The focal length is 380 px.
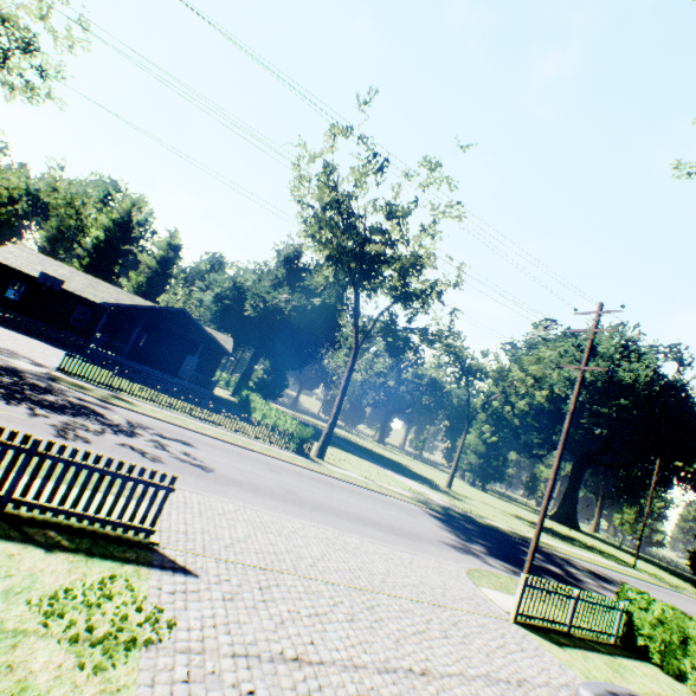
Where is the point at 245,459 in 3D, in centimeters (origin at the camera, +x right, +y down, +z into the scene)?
(-471, 511, 1753)

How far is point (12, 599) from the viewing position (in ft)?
15.6

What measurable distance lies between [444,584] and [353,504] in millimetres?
6324

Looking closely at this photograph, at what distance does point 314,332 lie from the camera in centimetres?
5670

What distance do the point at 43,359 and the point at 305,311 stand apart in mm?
30089

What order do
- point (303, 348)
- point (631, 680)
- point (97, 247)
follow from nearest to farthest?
1. point (631, 680)
2. point (303, 348)
3. point (97, 247)

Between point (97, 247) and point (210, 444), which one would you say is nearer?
point (210, 444)

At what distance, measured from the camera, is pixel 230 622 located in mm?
6021

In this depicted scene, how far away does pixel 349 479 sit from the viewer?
23.0 meters

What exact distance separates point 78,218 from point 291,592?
9614cm

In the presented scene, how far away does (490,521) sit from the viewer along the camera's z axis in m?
31.0

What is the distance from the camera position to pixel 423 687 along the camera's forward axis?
6.39m

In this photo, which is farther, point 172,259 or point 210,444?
point 172,259

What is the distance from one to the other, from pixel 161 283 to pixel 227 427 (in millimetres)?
56617

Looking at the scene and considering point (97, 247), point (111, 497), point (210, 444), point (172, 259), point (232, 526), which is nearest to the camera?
point (111, 497)

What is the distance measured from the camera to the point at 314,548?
10.2m

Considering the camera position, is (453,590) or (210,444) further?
(210,444)

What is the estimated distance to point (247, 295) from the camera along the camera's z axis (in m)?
50.8

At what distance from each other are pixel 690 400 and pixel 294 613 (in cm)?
7925

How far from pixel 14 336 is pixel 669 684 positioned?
3697 cm

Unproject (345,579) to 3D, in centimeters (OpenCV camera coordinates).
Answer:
(-7, 553, 922)

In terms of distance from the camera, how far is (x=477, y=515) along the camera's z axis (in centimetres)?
3221

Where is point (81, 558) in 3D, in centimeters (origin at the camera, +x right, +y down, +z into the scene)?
(-421, 330, 607)
